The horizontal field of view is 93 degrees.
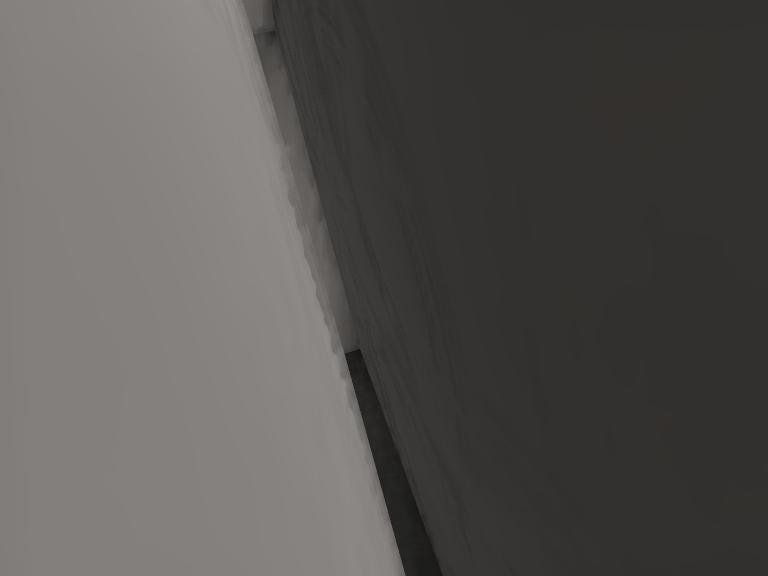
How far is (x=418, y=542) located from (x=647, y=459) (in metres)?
1.98

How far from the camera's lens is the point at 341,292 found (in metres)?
3.38

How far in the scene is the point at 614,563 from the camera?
26.2 centimetres

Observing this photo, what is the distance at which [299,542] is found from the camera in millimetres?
65

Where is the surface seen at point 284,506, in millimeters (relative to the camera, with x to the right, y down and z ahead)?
(-17, 37, 62)

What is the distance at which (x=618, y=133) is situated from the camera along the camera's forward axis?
0.16 m

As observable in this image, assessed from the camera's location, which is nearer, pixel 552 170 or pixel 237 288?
pixel 237 288

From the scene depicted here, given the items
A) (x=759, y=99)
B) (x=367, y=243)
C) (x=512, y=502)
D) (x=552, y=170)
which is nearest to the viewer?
(x=759, y=99)

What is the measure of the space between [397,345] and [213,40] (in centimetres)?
91.6

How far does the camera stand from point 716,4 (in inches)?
4.58

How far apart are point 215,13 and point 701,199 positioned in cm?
24.2

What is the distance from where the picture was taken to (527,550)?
437 mm

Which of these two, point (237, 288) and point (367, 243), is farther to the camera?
point (367, 243)

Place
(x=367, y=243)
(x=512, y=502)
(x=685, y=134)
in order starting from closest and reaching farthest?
1. (x=685, y=134)
2. (x=512, y=502)
3. (x=367, y=243)

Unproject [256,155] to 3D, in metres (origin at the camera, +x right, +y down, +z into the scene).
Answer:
(-0.068, -0.071, 0.196)

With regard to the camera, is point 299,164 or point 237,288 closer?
point 237,288

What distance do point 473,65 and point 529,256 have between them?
14.2cm

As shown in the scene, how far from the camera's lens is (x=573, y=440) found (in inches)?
10.63

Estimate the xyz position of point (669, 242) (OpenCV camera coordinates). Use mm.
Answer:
(120, -19, 154)

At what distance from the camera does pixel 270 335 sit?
0.09 metres

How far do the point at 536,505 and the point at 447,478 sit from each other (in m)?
0.51

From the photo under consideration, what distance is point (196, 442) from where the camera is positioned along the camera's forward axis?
0.04 metres

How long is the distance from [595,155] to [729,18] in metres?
0.07
